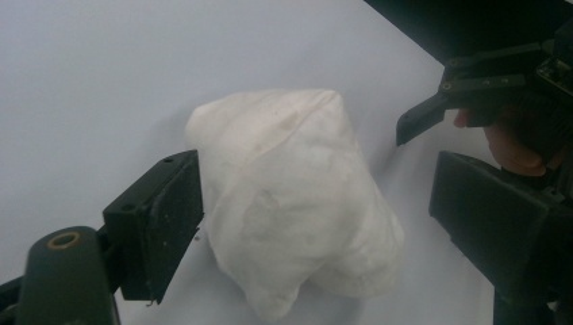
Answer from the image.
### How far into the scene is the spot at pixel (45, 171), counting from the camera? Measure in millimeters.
The depth is 146 millimeters.

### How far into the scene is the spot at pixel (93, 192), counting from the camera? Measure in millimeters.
The depth is 151 millimeters.

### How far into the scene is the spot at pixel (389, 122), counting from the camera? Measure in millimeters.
The depth is 284 millimeters.

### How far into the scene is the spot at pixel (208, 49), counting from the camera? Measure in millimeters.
The depth is 227 millimeters.

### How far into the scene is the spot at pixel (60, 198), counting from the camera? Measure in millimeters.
The depth is 144 millimeters.

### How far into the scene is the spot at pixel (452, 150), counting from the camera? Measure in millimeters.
The depth is 307 millimeters.

